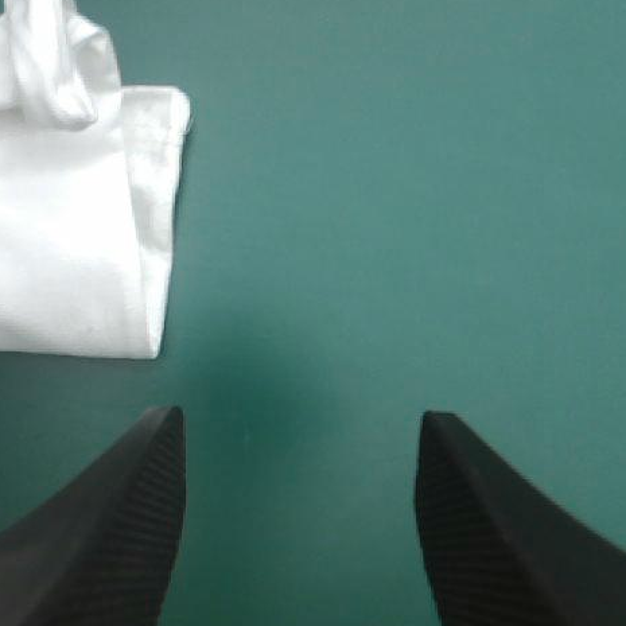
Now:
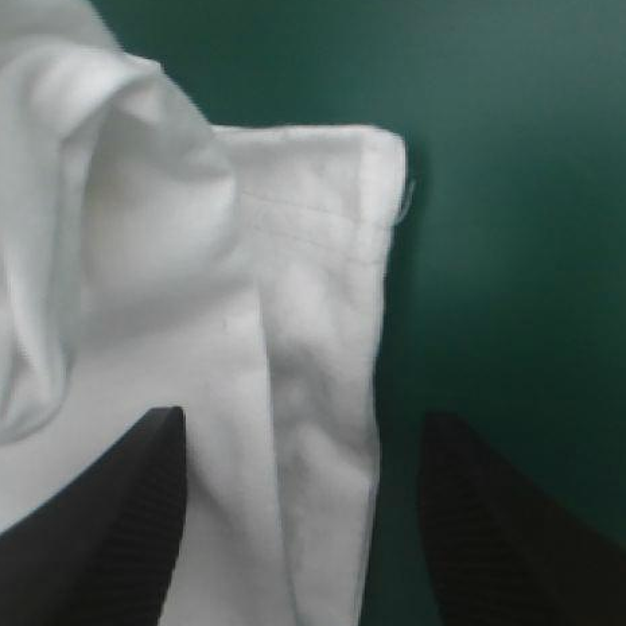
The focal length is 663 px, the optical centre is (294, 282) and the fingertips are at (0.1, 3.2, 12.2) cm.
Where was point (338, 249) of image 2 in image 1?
[158, 142]
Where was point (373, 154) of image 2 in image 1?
[176, 99]
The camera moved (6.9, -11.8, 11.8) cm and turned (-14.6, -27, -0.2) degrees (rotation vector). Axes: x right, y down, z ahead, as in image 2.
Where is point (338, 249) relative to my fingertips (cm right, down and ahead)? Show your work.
In image 1: (158, 142)
Lens distortion: small
Corrected for the turn = (158, 142) rotated by (14.6, 27, 0.2) degrees = (482, -56)
Disparity in y = -56 - 249 = -305 px
Pixels from centre = -56 - 282 = -338 px
Depth = (focal length · move down - pixels from centre · move ahead) / disparity = (663 · (-11.8) - (-338) · 11.8) / (-305) = (-7823.4 - (-3988.4)) / (-305) = -3835 / (-305) = 12.6 cm
Right of the camera = (x - centre x) · depth / focal length = (338 - 294) · 12.6 / 663 = 0.8 cm
Down from the camera = (y - centre y) · depth / focal length = (249 - 282) · 12.6 / 663 = -0.6 cm
From the fingertips = (right, down, depth) - fingertips = (0.8, -0.6, 12.6) - (0.1, 3.2, 12.2) = (0.7, -3.8, 0.4) cm
Between the fingers? no
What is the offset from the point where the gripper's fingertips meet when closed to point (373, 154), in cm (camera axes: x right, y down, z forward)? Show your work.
In image 1: (176, 99)
Lens distortion: small
Corrected for the turn = (176, 99) rotated by (14.6, 27, 0.2) degrees = (503, -113)
Disparity in y = -113 - 154 = -267 px
Pixels from centre = -113 - 282 = -395 px
Depth = (focal length · move down - pixels from centre · move ahead) / disparity = (663 · (-11.8) - (-395) · 11.8) / (-267) = (-7823.4 - (-4661)) / (-267) = -3162.4 / (-267) = 11.8 cm
Right of the camera = (x - centre x) · depth / focal length = (373 - 294) · 11.8 / 663 = 1.4 cm
Down from the camera = (y - centre y) · depth / focal length = (154 - 282) · 11.8 / 663 = -2.3 cm
From the fingertips = (right, down, depth) - fingertips = (1.4, -2.3, 11.8) - (0.1, 3.2, 12.2) = (1.3, -5.5, -0.4) cm
Between the fingers? no
